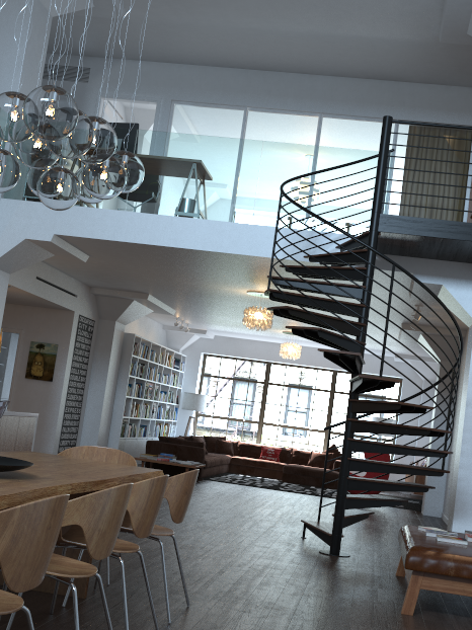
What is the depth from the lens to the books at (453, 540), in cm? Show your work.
Edges: (436, 537), (467, 544)
Real size across the view ≈ 24.6 cm
Size in the image = sqrt((467 - 436)^2 + (544 - 537)^2) = 32 px
Focal length ≈ 900 px
Distance from the camera = focal length * real size / size in the image = 900 * 24.6 / 32 = 691.9 cm
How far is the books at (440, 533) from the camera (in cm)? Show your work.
Edges: (425, 532), (458, 535)
Real size across the view ≈ 25.9 cm
Size in the image = sqrt((458 - 425)^2 + (535 - 532)^2) = 33 px
Distance from the camera = focal length * real size / size in the image = 900 * 25.9 / 33 = 706.4 cm
